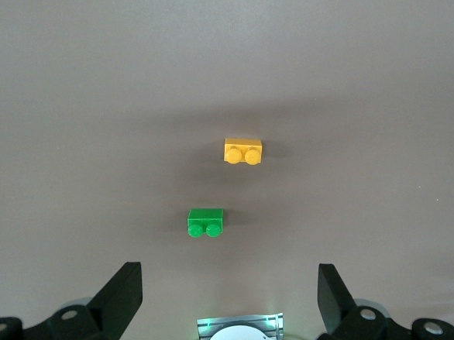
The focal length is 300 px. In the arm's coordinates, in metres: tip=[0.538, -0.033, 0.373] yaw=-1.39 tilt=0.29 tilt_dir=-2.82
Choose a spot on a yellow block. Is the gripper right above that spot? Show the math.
Yellow block: at (238, 149)
Where the gripper would land: (234, 113)
Offset right in the image ≈ 0.004 m
Offset up in the image ≈ -0.049 m
Image right, in the arm's axes = (cos(yaw), sin(yaw)) = (cos(-1.39), sin(-1.39)) = (0.180, -0.984)
Image up, in the arm's axes = (-sin(yaw), cos(yaw)) = (0.984, 0.180)
Move = offset right * image right + offset up * image up = 0.004 * (0.180, -0.984) + (-0.049) * (0.984, 0.180) = (-0.047, -0.013) m
Target = tip + move = (0.538, -0.033) + (-0.047, -0.013) = (0.491, -0.046) m
Length of the move = sqrt((-0.047)^2 + (-0.013)^2) = 0.049 m
Lined up (within 0.02 m)? 0.049 >= 0.02, so no
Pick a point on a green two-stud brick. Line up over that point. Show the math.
Green two-stud brick: at (204, 220)
Where the gripper would land: (234, 113)
Offset right in the image ≈ -0.062 m
Offset up in the image ≈ -0.186 m
Image right, in the arm's axes = (cos(yaw), sin(yaw)) = (cos(-1.39), sin(-1.39)) = (0.180, -0.984)
Image up, in the arm's axes = (-sin(yaw), cos(yaw)) = (0.984, 0.180)
Move = offset right * image right + offset up * image up = -0.062 * (0.180, -0.984) + (-0.186) * (0.984, 0.180) = (-0.194, 0.028) m
Target = tip + move = (0.538, -0.033) + (-0.194, 0.028) = (0.344, -0.005) m
Length of the move = sqrt((-0.194)^2 + 0.028^2) = 0.196 m
Lined up before the move (within 0.02 m)? 0.196 >= 0.02, so no
